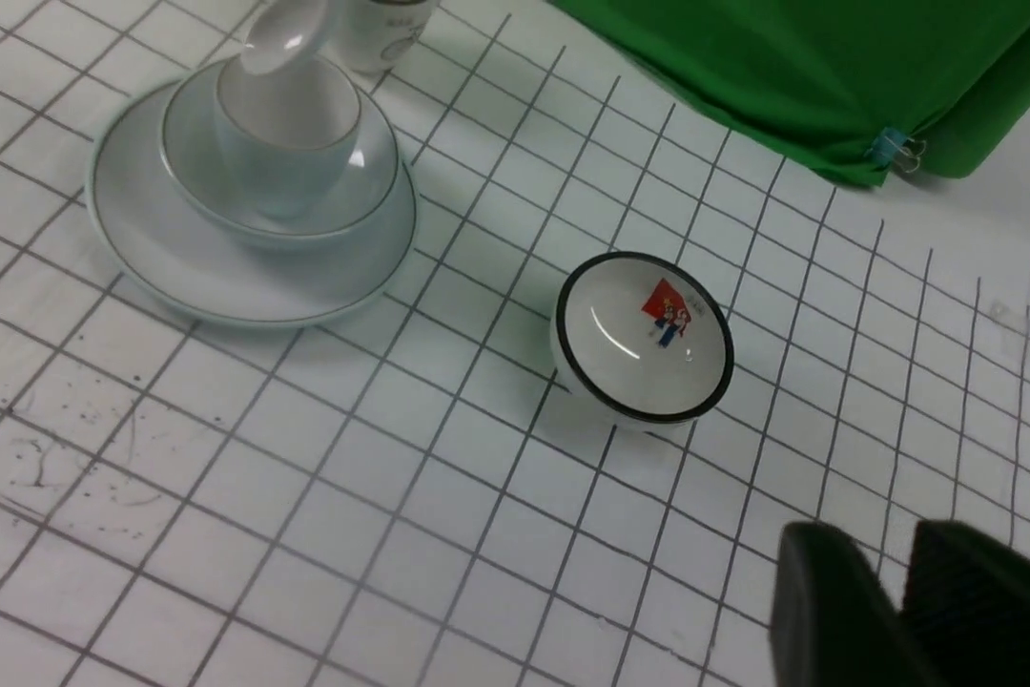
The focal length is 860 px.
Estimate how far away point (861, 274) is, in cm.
67.0
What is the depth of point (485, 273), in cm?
55.0
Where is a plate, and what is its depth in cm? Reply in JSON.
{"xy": [236, 284], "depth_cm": 48.1}
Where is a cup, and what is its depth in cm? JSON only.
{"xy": [287, 113], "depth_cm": 45.2}
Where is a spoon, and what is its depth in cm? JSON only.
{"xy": [287, 34], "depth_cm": 44.1}
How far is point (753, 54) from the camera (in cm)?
67.2
